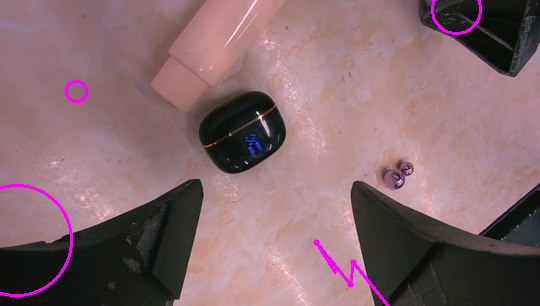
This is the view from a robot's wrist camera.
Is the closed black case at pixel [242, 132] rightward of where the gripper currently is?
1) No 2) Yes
1) No
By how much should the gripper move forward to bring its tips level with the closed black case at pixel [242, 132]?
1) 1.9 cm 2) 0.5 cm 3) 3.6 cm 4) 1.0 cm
3) 3.6 cm
